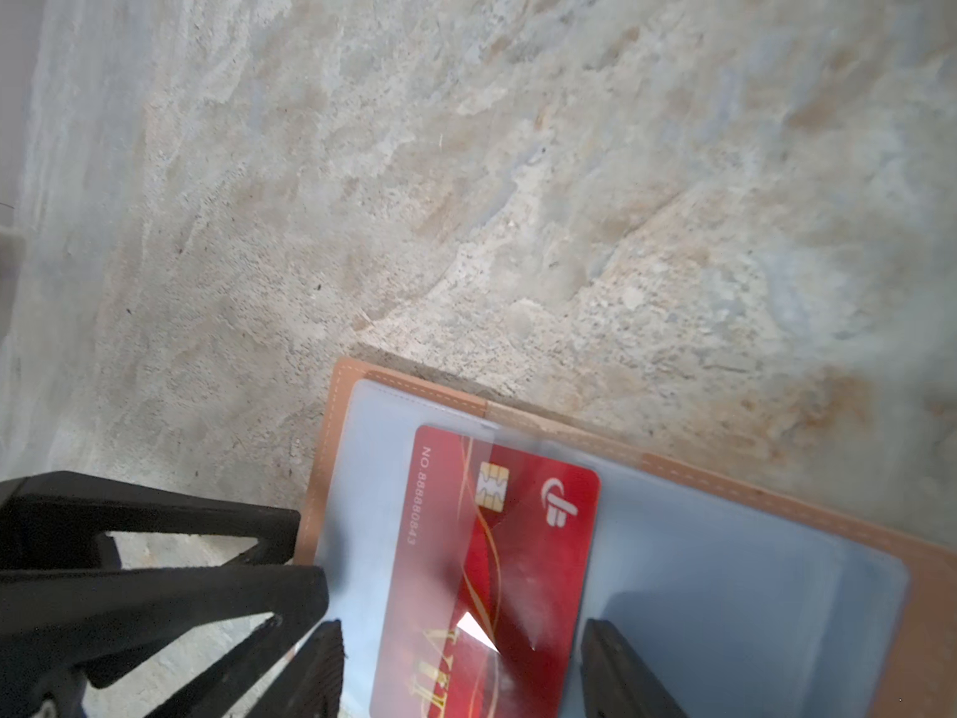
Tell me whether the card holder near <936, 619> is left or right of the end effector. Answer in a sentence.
To line up with the card holder near <936, 619>, the gripper must shift right.
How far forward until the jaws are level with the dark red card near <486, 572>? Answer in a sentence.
Counting only the direction the gripper points, the dark red card near <486, 572> is ahead of the jaw tips by 0.023m.
